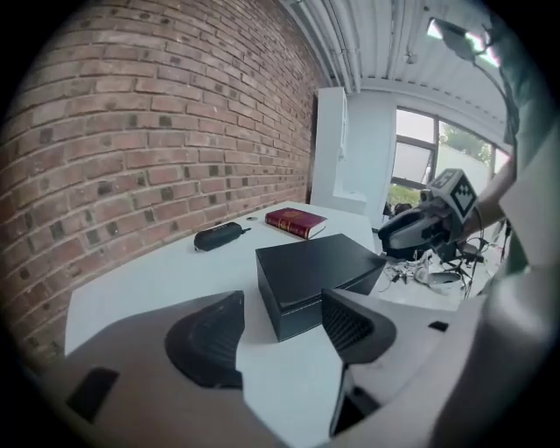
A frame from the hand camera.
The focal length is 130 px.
depth to the box at 314,268 = 7.2 inches.
closer to camera (the point at 379,175 vs the point at 323,268) = The point at 323,268.
the point at 215,195 z-depth = 20.3 inches.
distance the box at 314,268 to the point at 323,268 = 0.5 inches.
distance from camera to the point at 379,222 = 85.9 inches.
lens-to-point at 369,122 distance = 64.4 inches.
